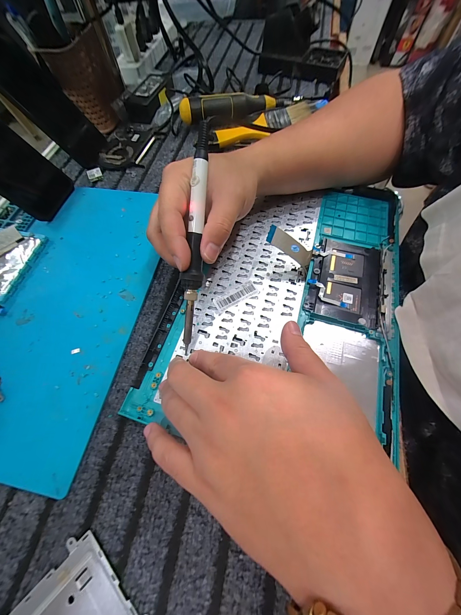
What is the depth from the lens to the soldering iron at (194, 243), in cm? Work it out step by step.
Edge pixels: (201, 122), (191, 339)
Real span across the line of sight ≈ 19.8 cm
Span in the image = √((201 - 191)² + (339 - 122)²) = 217 px
Focal length ≈ 230 px
Depth = focal length × real span / span in the image = 230 × 19.8 / 217 = 21.0 cm
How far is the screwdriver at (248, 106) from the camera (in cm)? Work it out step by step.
Edge pixels: (179, 107), (303, 102)
Real span across the line of sight ≈ 20.7 cm
Span in the image = √((303 - 179)² + (107 - 102)²) = 124 px
Depth = focal length × real span / span in the image = 230 × 20.7 / 124 = 38.4 cm
